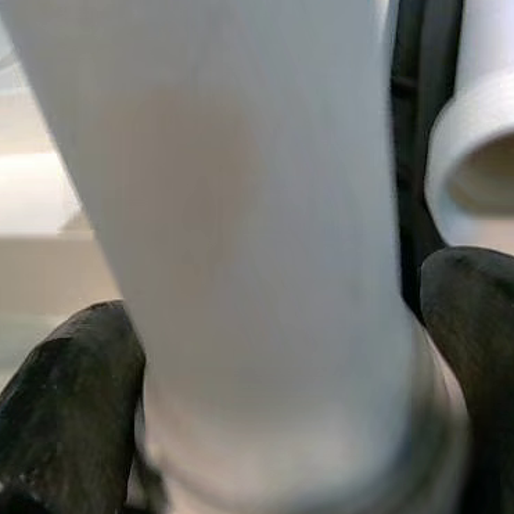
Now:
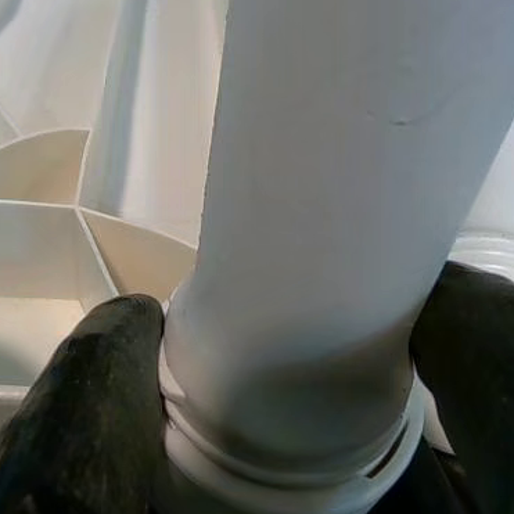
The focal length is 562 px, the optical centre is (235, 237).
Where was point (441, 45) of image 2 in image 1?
out of view
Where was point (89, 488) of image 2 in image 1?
on the gripper
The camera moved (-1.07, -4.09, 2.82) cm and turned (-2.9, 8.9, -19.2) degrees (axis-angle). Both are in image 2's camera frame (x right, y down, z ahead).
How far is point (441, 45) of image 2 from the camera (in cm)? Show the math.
In image 1: out of view, so can't triangulate
Depth by eye ≈ 5.6 cm
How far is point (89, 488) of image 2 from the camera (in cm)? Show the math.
In image 1: it moves with the camera, so can't triangulate
Depth by eye ≈ 5.8 cm
